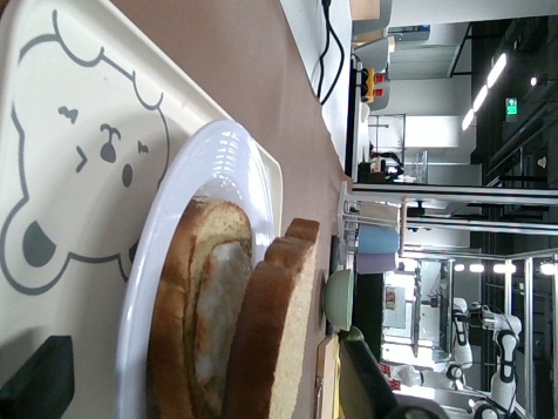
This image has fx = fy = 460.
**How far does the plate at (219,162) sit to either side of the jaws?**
0.2 cm to the right

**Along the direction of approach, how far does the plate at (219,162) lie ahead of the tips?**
8.6 cm

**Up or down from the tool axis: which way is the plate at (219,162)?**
up

